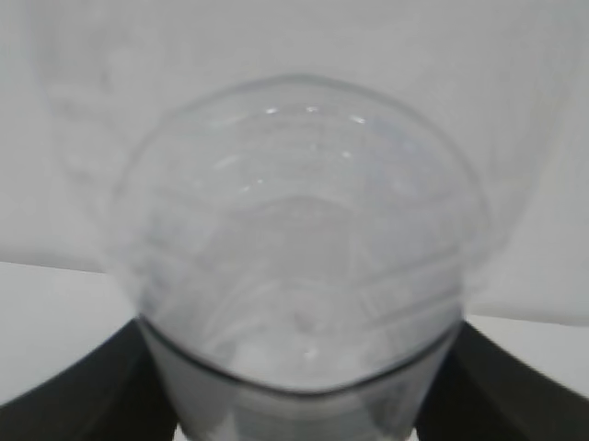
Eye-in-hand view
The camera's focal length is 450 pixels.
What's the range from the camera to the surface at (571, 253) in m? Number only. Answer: 0.394
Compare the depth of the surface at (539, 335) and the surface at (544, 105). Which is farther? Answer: surface at (539, 335)
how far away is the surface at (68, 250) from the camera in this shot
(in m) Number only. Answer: 0.481
